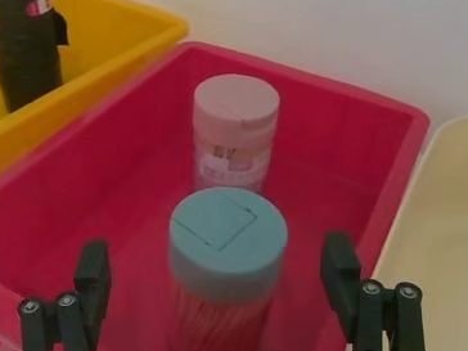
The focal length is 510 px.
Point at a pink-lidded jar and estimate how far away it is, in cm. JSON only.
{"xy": [237, 106], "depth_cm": 28.2}
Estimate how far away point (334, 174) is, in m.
0.355
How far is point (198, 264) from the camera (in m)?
0.193
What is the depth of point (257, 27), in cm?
43.4
